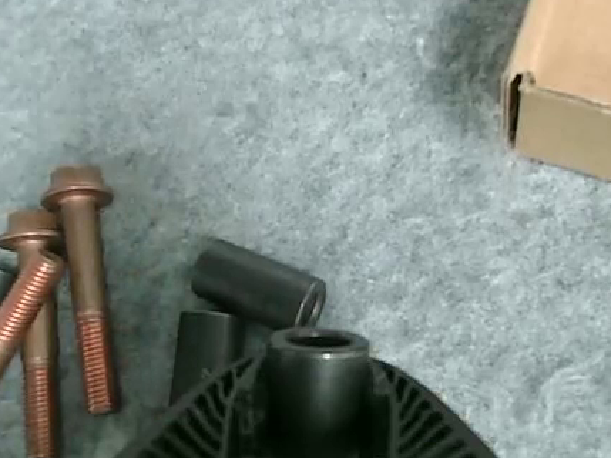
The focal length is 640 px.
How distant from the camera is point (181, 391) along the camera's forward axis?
0.17 metres

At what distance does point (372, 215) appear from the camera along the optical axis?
181 millimetres

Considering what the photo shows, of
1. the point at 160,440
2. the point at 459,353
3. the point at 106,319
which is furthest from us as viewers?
the point at 106,319

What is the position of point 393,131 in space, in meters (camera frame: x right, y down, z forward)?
(0.026, -0.028, 0.187)

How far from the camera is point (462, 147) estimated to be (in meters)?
0.18

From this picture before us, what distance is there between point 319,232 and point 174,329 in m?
0.05

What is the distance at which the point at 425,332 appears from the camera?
0.17m

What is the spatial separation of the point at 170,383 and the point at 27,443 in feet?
0.14

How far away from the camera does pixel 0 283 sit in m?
0.19

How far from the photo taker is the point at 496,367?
0.526ft

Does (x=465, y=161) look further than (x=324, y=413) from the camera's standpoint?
Yes

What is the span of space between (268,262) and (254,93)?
59mm

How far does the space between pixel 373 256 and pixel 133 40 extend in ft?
0.36

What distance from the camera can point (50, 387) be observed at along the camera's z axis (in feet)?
0.61

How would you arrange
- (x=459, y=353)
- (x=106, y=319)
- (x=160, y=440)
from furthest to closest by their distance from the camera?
(x=106, y=319) → (x=459, y=353) → (x=160, y=440)

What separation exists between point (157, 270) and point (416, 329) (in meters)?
0.08

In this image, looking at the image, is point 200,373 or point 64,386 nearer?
point 200,373

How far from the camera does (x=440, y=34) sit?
0.19m

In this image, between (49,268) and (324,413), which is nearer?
(324,413)

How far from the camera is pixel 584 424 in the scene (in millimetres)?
151

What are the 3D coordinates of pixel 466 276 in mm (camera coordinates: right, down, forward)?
(43, 13, 169)

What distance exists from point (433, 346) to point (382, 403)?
5.6 cm

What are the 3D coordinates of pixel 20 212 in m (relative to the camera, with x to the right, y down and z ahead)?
(-0.083, -0.005, 0.195)
